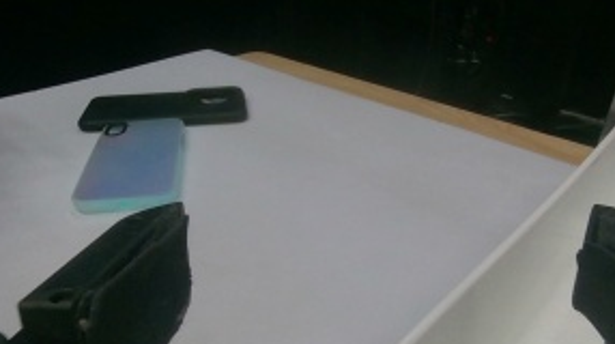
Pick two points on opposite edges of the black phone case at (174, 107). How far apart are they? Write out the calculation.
Actual size ≈ 16.2 cm
Edges: (82, 114), (245, 103)
Apparent size = √((245 − 82)² + (114 − 103)²) = 163 px
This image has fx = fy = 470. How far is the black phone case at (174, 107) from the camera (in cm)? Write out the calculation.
Depth = focal length × actual size / apparent size = 470 × 16.2 / 163 = 46.7 cm
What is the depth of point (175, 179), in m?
0.370
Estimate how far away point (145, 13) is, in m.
1.195
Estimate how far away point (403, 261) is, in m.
0.302
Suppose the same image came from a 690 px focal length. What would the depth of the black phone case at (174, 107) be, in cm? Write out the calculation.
Depth = focal length × actual size / apparent size = 690 × 16.2 / 163 = 68.6 cm
